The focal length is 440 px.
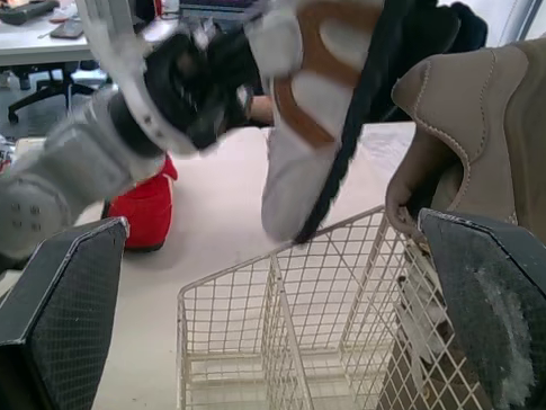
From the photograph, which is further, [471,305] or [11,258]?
[11,258]

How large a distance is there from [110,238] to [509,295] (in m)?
0.073

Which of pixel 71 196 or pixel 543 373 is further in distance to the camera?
pixel 71 196

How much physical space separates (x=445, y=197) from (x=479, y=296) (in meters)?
0.159

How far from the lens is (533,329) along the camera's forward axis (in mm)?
66

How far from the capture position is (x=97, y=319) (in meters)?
0.079

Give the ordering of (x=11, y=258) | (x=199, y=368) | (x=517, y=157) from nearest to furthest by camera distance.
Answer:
1. (x=517, y=157)
2. (x=11, y=258)
3. (x=199, y=368)

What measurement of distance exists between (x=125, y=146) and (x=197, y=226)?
30.2 centimetres

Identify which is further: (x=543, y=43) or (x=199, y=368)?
(x=199, y=368)

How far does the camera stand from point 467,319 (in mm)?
84

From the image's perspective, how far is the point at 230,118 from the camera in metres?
0.241

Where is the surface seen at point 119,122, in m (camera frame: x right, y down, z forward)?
(-0.086, -0.046, 0.241)

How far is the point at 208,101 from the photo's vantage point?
23.1 centimetres

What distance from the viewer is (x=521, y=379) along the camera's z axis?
69 mm

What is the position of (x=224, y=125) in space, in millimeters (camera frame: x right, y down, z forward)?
(-27, -43, 240)

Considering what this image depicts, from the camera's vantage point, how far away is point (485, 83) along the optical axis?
192 millimetres

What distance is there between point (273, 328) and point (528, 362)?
297 millimetres

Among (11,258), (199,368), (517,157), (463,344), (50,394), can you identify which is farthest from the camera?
(199,368)

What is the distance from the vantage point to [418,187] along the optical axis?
9.81 inches

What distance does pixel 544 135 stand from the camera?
0.617 feet

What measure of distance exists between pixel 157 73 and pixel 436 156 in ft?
0.492

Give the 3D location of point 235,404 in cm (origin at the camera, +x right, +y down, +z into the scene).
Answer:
(-3.1, 16.5, 35.8)

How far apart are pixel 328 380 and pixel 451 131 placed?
26.9 cm
